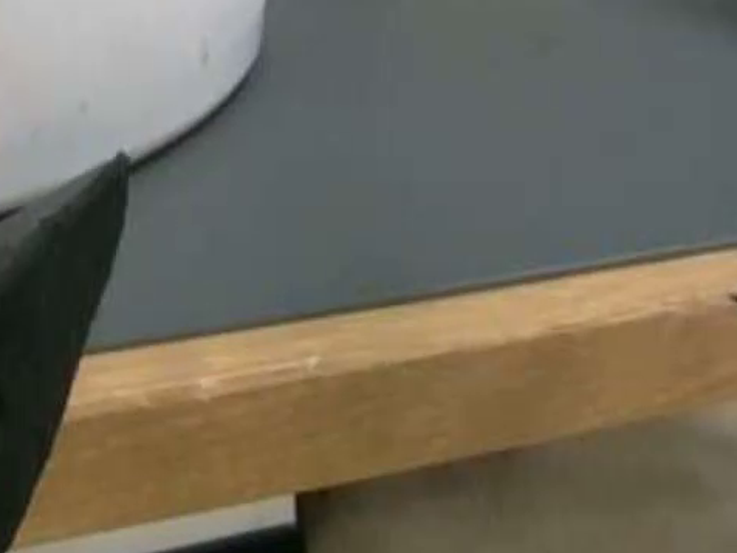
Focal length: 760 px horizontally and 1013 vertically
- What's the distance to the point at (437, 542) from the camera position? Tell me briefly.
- Looks like 113.6cm.
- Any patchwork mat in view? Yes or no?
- no
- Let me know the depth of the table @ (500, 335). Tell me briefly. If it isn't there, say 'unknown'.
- Approximately 14.9cm.
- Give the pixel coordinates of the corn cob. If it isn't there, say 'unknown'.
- unknown
